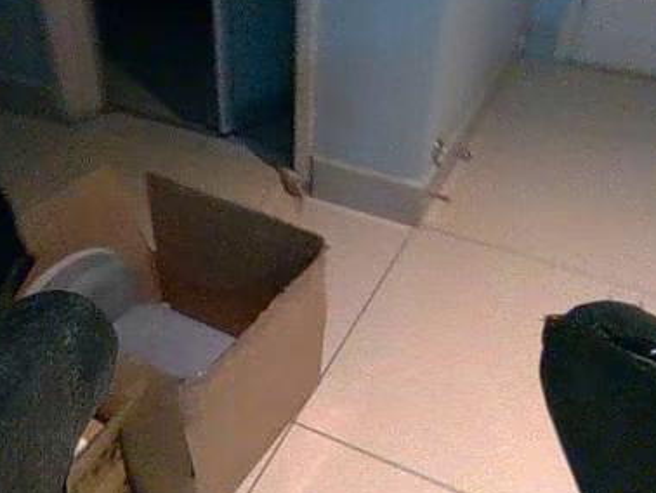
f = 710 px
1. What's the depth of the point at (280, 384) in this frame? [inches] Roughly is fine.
36 in
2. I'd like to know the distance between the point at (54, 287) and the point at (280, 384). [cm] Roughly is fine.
31 cm
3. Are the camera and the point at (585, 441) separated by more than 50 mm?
yes
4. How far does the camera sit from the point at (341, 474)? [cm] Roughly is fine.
92 cm
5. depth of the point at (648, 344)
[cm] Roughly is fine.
8 cm
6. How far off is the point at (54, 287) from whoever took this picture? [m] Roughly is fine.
0.86 m
